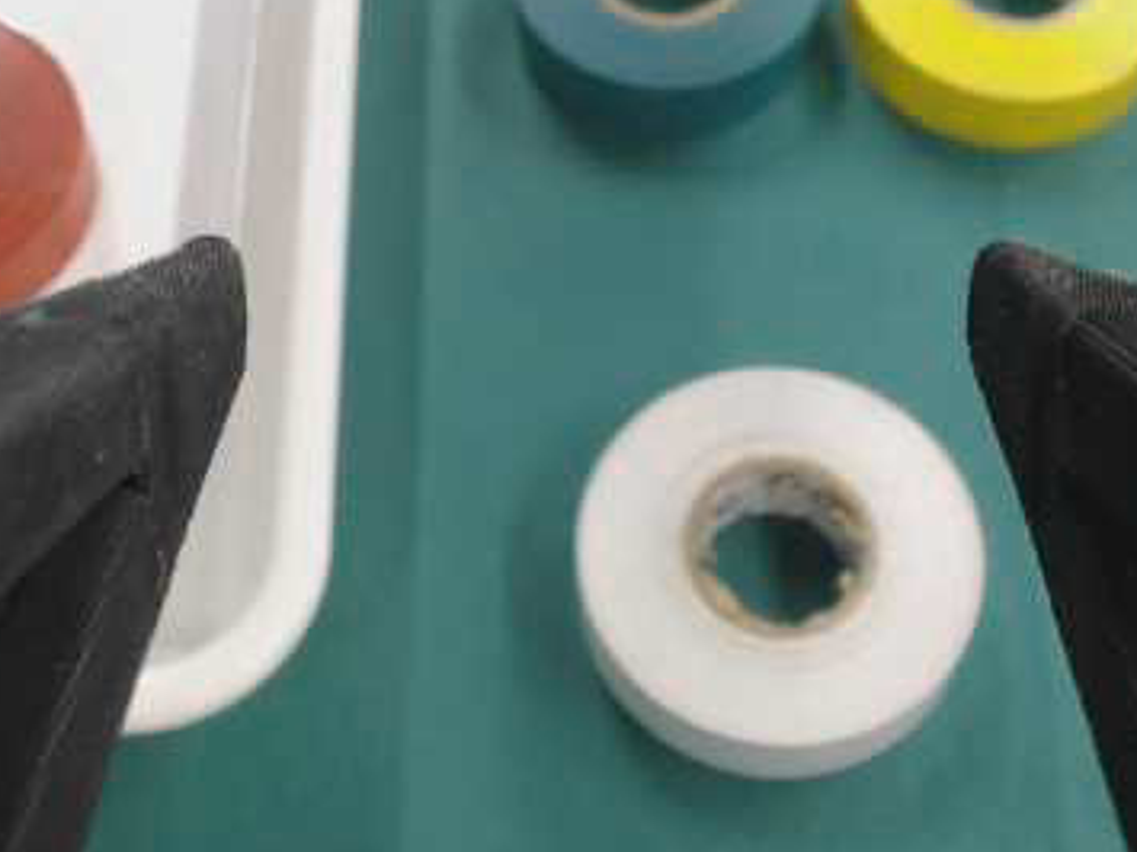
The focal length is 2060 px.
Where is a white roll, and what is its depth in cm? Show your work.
Pixel: (754, 696)
Opposite edges: (781, 369), (781, 776)
Size in pixels = 776 - 369 = 407 px
Physical size ≈ 8.0 cm
Distance = focal length × physical size / size in pixels = 2060 × 8.0 / 407 = 40.5 cm
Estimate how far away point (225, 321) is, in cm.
16.2
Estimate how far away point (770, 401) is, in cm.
40.8
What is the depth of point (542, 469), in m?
0.421
